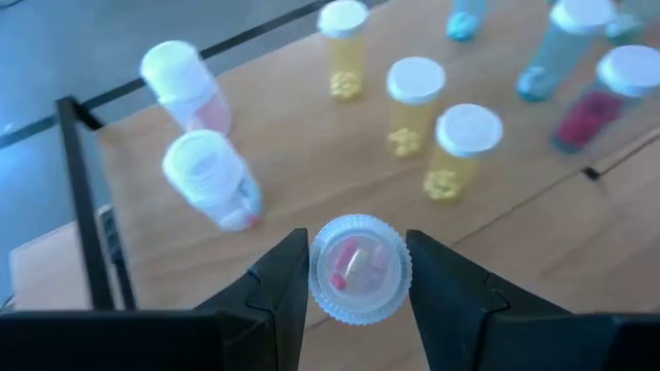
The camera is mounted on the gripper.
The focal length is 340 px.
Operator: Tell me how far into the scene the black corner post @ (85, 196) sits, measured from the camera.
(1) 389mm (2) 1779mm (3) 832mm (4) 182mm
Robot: (4)
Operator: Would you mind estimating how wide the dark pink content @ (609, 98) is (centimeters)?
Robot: 2.1cm
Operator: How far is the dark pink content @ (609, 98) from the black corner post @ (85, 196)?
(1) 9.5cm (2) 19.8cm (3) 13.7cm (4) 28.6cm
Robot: (4)
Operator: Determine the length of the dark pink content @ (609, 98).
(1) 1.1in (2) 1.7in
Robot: (2)
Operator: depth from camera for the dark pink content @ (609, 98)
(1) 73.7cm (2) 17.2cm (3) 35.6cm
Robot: (2)
